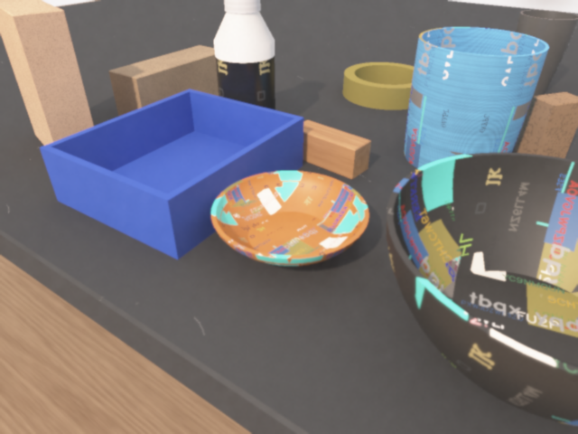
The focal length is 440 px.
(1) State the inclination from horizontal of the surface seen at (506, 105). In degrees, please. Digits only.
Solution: 89
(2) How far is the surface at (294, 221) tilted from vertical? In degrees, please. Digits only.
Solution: 90
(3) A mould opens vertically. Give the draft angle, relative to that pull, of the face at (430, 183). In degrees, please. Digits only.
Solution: 13
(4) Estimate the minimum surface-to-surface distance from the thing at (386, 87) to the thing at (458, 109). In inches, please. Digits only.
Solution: 2.8
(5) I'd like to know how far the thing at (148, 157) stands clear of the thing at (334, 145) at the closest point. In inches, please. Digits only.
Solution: 0.3
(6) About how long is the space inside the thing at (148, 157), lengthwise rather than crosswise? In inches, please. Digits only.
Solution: 5.4
